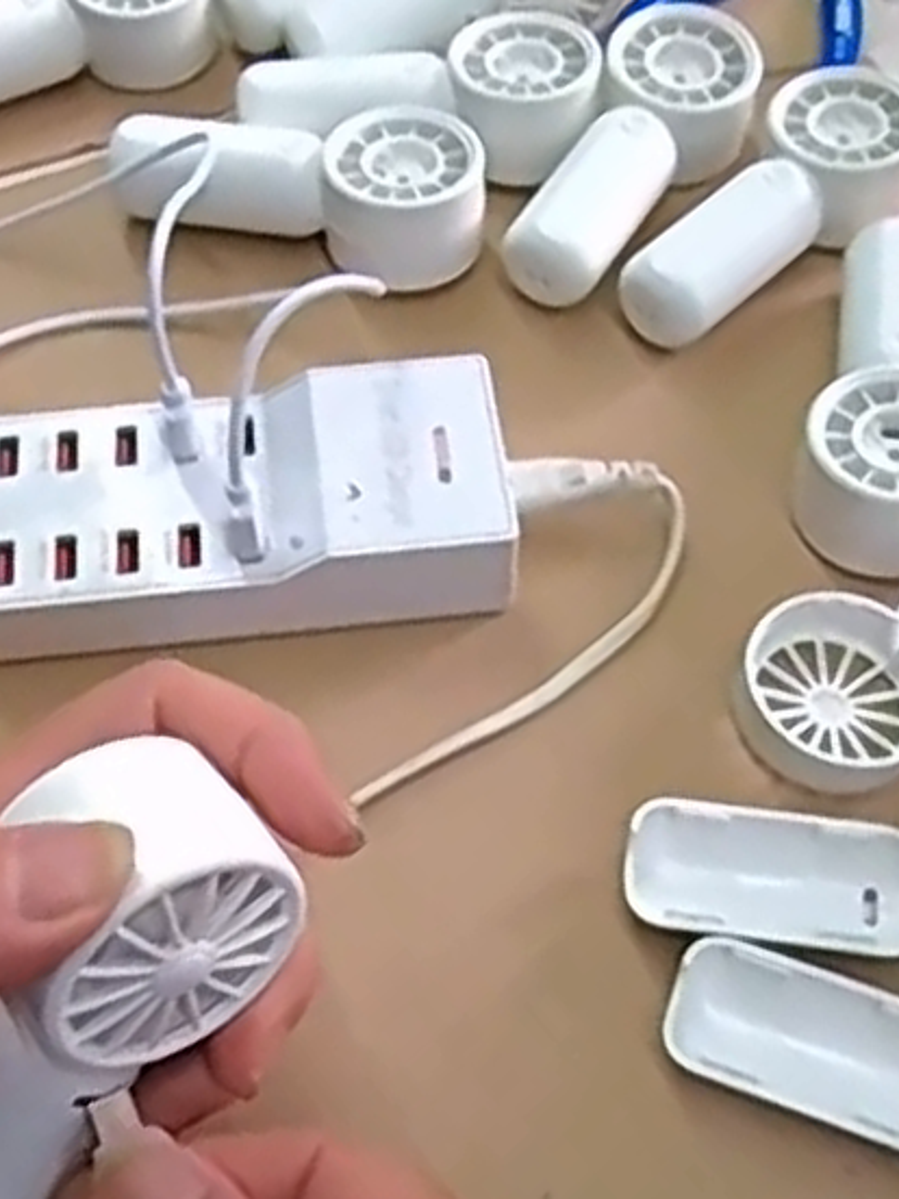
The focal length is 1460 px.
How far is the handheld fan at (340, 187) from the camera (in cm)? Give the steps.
Opposite edges: (117, 199), (486, 199)
Real size ≈ 10.9 cm
Size in the image = 486 - 117 = 369 px
Depth = focal length × real size / size in the image = 1460 × 10.9 / 369 = 43.1 cm
